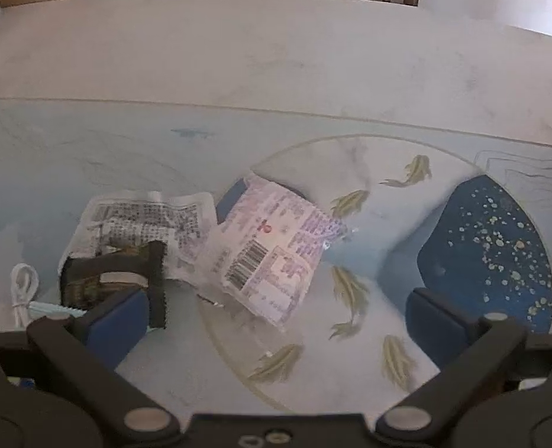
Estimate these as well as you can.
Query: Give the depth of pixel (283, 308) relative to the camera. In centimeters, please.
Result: Roughly 23.4 centimeters.
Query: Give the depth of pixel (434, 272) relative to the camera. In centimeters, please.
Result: Roughly 27.1 centimeters.
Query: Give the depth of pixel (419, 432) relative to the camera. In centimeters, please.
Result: Roughly 5.4 centimeters.
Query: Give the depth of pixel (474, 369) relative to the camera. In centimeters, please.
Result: Roughly 7.2 centimeters.
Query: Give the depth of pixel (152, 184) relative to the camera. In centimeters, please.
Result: Roughly 33.0 centimeters.
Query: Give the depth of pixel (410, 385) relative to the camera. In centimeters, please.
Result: Roughly 22.3 centimeters.
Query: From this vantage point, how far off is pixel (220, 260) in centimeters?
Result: Roughly 23.9 centimeters.
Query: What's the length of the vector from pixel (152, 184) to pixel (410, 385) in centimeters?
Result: Roughly 23.2 centimeters.
